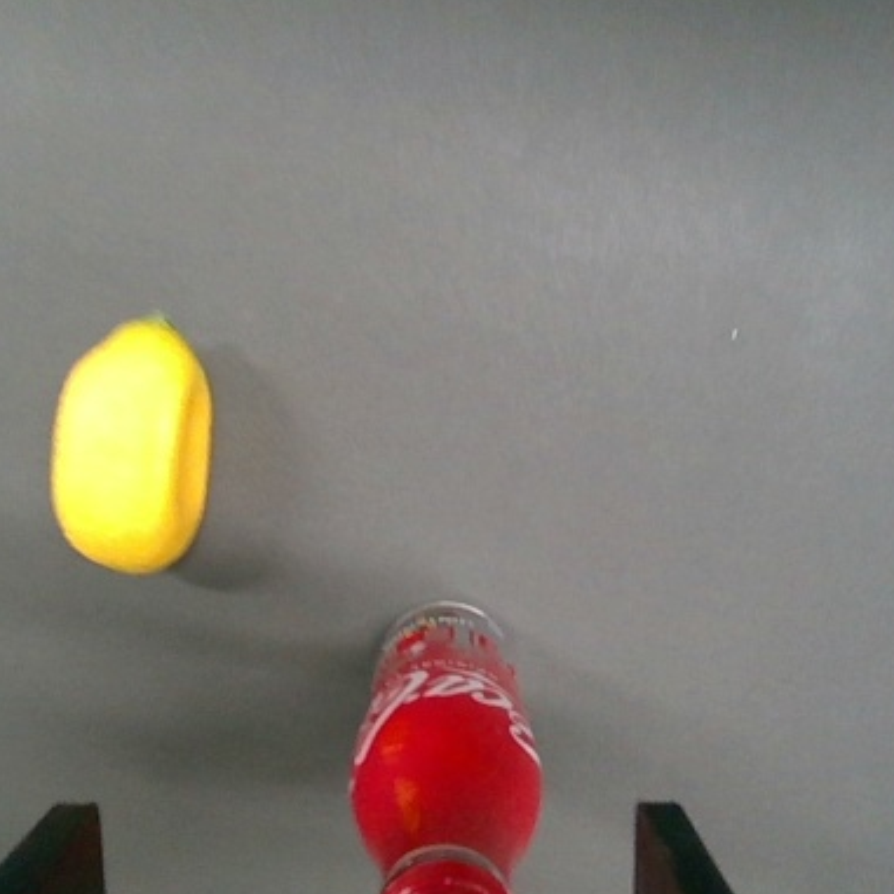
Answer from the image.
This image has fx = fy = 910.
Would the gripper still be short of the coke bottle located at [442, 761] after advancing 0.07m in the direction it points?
nope
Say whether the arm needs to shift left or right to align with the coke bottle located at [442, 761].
right
